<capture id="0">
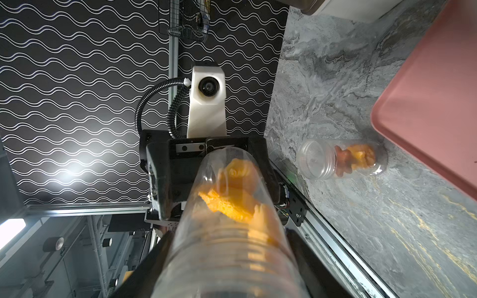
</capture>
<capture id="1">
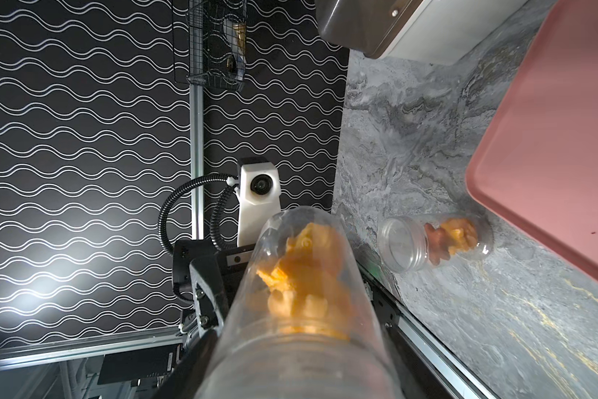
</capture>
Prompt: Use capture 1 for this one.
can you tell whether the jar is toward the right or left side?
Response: right

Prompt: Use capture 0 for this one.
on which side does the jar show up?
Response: right

